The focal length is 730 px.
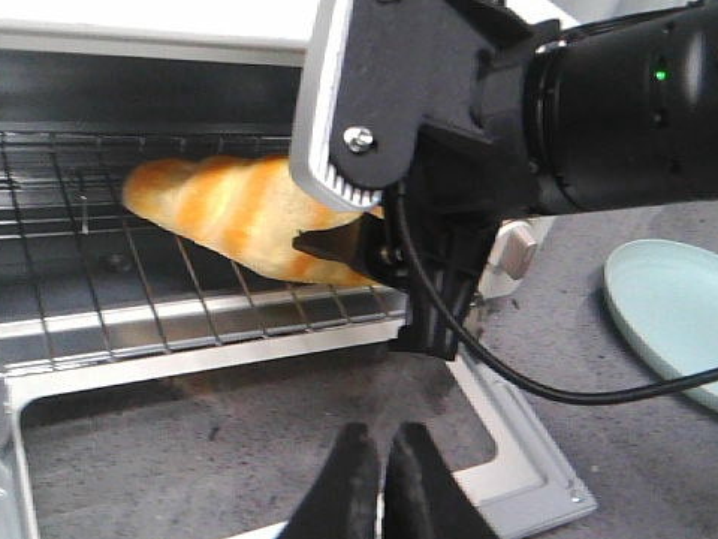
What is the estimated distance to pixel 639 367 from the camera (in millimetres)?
503

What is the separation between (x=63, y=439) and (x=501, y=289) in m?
0.279

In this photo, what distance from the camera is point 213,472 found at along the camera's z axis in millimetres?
362

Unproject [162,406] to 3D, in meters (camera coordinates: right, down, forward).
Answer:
(-0.101, 0.070, 0.383)

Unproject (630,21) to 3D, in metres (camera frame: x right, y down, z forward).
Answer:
(0.077, -0.071, 0.207)

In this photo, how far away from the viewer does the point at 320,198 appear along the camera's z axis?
196 mm

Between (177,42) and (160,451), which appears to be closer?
(177,42)

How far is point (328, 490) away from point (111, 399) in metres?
0.318

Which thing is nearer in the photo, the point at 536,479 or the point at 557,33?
the point at 557,33

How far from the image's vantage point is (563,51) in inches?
8.32

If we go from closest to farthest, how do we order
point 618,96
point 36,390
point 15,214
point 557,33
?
point 618,96 < point 557,33 < point 36,390 < point 15,214

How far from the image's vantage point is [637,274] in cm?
58.3

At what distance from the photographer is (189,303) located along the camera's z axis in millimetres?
392

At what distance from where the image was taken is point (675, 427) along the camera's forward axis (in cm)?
46.5

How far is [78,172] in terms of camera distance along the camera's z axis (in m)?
0.467

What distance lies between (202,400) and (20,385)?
9.4 centimetres

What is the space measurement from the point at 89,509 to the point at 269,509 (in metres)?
0.080

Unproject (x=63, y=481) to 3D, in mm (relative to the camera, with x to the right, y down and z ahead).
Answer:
(-133, 96, 340)

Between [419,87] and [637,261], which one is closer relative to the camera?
[419,87]

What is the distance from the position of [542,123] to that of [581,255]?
401mm

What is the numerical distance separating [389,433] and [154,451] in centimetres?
12.3

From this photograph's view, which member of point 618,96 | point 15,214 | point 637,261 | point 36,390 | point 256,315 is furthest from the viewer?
point 637,261

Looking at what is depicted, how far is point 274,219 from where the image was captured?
354 millimetres
